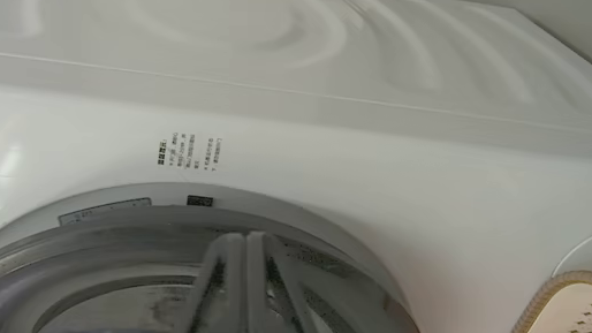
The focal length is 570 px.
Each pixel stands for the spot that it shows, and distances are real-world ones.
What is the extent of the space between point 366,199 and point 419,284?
0.111m

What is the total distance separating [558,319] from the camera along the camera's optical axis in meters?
0.539

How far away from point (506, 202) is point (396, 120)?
0.113m

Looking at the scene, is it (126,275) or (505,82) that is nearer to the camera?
(126,275)

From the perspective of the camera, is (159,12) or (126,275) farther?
(159,12)

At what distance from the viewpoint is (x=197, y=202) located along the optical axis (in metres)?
0.435

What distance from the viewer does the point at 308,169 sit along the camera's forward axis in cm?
43.7

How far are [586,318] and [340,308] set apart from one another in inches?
9.02

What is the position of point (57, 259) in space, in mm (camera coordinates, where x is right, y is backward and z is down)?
(-175, -397, 68)

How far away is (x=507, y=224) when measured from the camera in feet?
1.611

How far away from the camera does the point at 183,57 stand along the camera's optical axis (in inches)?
18.50

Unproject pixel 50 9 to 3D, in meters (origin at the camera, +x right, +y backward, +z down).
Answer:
(-0.226, -0.495, -0.144)

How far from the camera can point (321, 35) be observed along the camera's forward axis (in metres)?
0.578

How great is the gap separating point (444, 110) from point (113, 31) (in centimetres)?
29.0

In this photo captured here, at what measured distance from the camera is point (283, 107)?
43.3cm

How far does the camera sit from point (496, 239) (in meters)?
0.501

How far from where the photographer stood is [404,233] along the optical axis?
484 millimetres

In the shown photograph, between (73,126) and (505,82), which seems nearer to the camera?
(73,126)

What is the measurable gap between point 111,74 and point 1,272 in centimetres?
16.8

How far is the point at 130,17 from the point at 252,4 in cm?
15.2

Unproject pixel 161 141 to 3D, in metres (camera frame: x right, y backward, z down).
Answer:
(-0.099, -0.406, -0.018)
